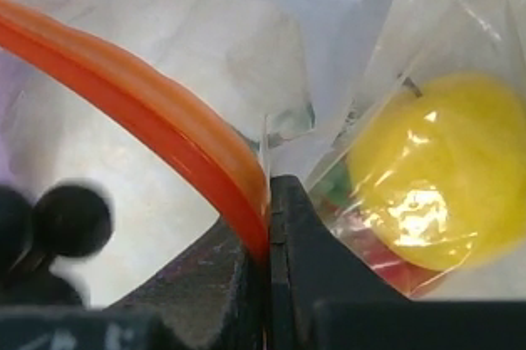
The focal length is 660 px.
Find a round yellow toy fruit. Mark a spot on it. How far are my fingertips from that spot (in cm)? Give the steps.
Where the fingertips would meet: pixel (273, 185), depth ≈ 14.9 cm
Round yellow toy fruit: pixel (444, 171), depth ≈ 25.6 cm
Forward = object depth − fingertip depth = 25.6 − 14.9 = 10.7 cm
Right of the fingertips ≈ 6.4 cm
Down from the fingertips ≈ 0.9 cm
Distance = √(forward² + right² + down²) = √(10.7² + 6.4² + 0.9²) = 12.5 cm
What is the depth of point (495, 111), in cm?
26.3
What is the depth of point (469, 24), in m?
0.311
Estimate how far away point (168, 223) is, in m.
0.353
